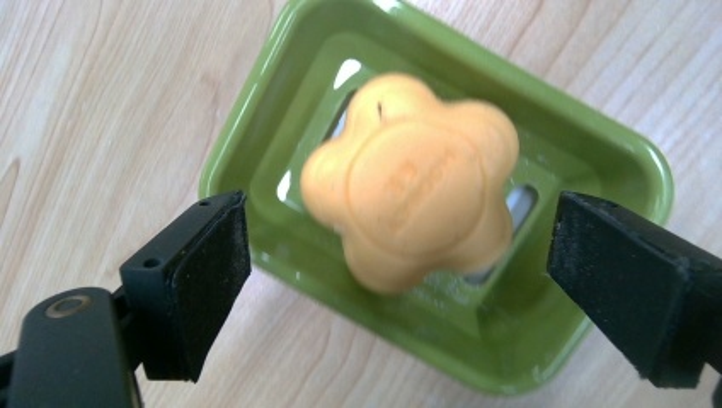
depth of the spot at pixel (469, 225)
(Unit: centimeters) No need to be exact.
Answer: approx. 10 centimeters
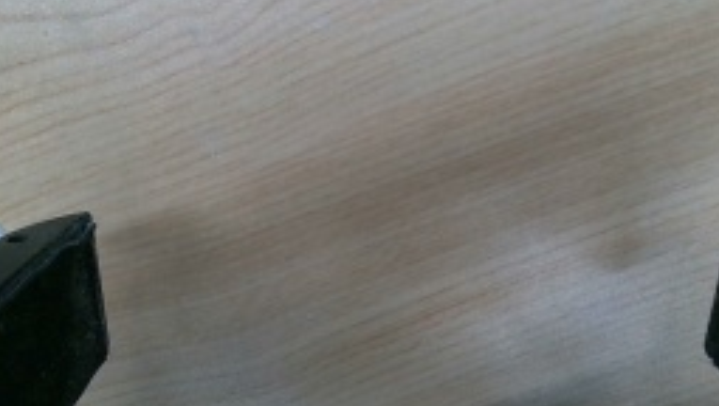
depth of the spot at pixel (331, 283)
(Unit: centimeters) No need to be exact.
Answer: approx. 11 centimeters
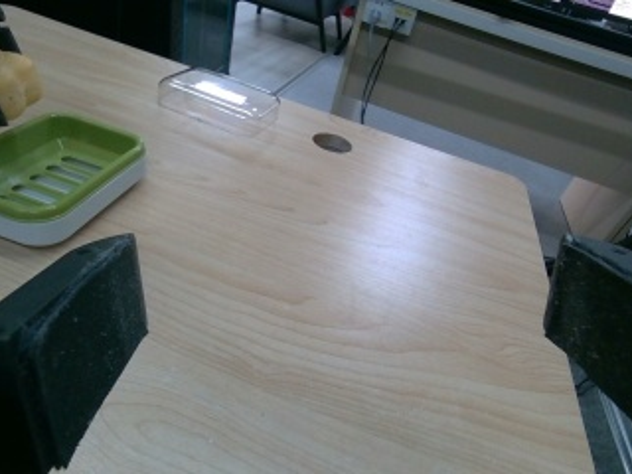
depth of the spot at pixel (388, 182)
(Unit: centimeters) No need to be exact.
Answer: approx. 47 centimeters
